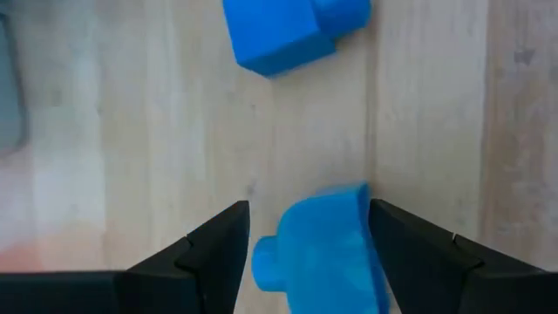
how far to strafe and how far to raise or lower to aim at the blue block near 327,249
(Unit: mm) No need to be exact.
right 7 / down 10
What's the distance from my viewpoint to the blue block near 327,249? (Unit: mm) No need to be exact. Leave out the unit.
102
